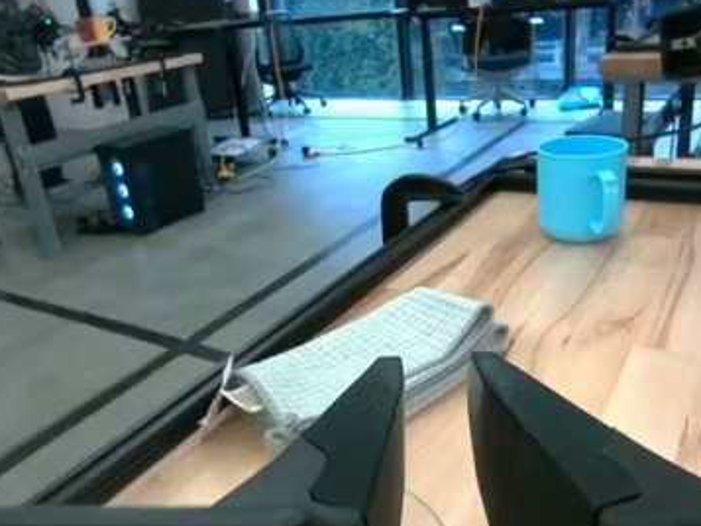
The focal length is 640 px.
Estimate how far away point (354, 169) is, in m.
4.259
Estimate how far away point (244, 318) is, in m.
2.453
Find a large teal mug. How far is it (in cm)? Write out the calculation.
Pixel: (584, 159)
Edges: (539, 189), (623, 189)
Span in the image = 623 - 539 = 84 px
Actual span ≈ 7.8 cm
Distance = focal length × actual span / span in the image = 640 × 7.8 / 84 = 59.4 cm
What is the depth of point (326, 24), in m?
5.457
